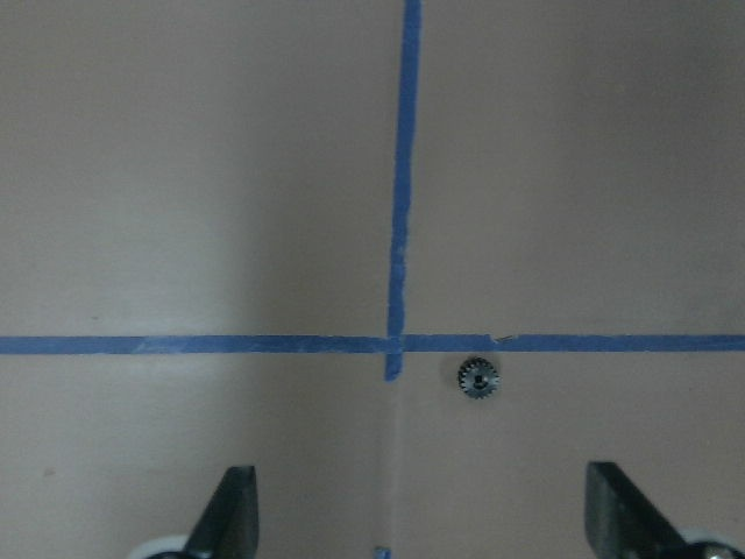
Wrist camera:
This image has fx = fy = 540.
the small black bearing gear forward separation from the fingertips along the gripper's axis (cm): 14.9
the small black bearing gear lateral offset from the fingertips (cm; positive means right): 4.5
